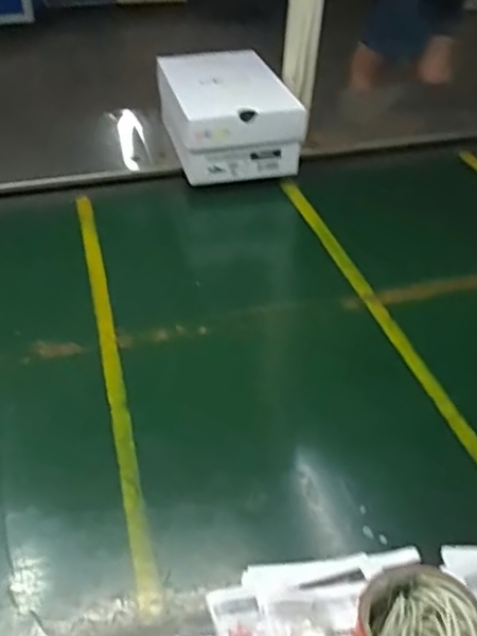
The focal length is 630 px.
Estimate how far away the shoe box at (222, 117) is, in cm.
109.8
